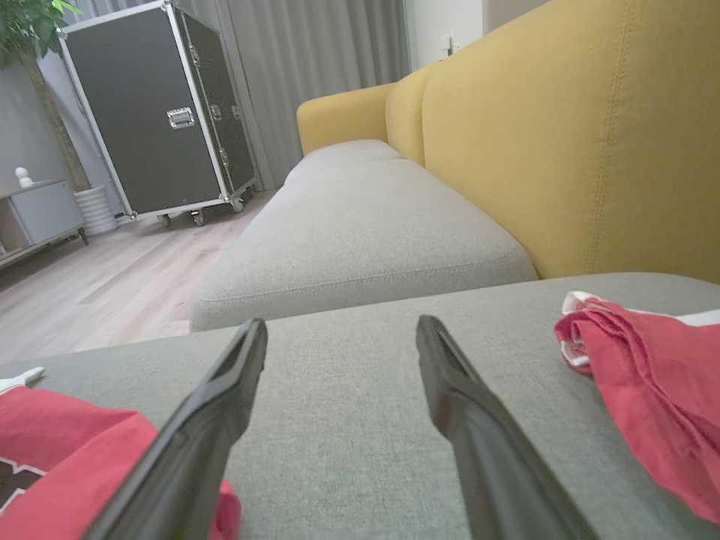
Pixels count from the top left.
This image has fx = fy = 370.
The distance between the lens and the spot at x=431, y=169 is 136 cm.
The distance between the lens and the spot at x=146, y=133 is 231 cm.
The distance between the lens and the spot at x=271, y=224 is 80 cm.
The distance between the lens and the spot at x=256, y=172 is 335 cm.
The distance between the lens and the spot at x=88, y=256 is 232 cm.
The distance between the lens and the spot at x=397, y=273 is 55 cm.
